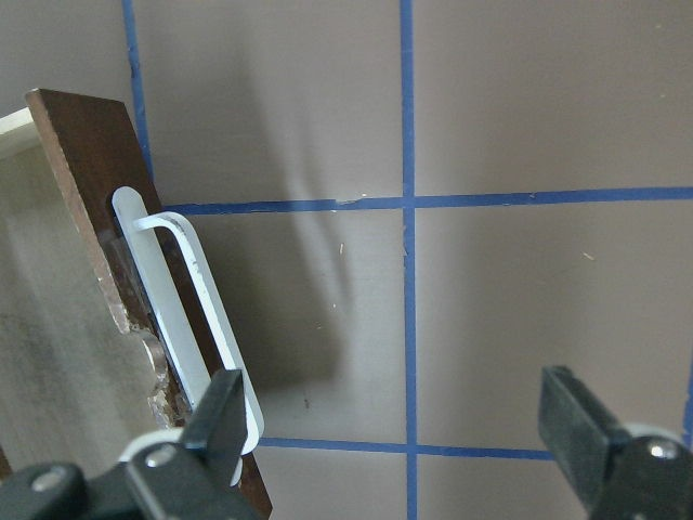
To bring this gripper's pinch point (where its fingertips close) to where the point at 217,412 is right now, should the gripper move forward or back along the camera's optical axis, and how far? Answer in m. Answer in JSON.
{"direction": "back", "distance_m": 0.040}

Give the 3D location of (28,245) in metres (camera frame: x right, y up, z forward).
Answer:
(-0.232, 0.009, 0.359)

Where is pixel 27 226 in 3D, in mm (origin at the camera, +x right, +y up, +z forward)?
(-231, 22, 356)

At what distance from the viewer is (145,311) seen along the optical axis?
0.978 ft

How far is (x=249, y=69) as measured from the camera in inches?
16.76

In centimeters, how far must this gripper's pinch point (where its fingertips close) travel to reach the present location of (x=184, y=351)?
19.6

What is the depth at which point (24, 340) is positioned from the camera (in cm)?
37.7

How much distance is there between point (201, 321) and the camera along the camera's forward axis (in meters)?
0.341

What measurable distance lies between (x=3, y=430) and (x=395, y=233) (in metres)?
0.352

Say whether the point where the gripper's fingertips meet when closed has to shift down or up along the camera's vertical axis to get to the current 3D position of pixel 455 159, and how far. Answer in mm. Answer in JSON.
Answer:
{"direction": "up", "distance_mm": 119}

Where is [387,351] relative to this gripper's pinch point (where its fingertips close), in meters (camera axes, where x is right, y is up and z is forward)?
(0.018, -0.047, 0.305)

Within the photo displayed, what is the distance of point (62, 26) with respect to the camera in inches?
17.49

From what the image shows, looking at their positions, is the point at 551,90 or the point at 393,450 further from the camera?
the point at 393,450

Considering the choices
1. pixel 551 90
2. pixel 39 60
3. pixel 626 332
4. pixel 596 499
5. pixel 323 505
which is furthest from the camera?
pixel 323 505

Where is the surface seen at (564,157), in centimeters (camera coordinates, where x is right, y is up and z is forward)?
(16.5, 7.9, 40.0)

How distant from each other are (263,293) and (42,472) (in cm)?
37.7

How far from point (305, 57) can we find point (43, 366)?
0.315 meters

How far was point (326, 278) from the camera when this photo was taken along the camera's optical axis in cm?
45.7

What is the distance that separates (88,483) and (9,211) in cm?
32.7

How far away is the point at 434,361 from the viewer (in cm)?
45.8

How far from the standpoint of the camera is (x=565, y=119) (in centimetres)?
39.4

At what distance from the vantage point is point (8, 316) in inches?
14.77

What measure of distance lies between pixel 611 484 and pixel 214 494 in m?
0.066

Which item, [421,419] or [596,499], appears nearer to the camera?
[596,499]

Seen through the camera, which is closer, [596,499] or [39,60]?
[596,499]

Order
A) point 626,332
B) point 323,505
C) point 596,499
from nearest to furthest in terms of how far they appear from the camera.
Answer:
point 596,499 → point 626,332 → point 323,505

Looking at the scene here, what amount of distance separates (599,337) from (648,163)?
14.7 centimetres
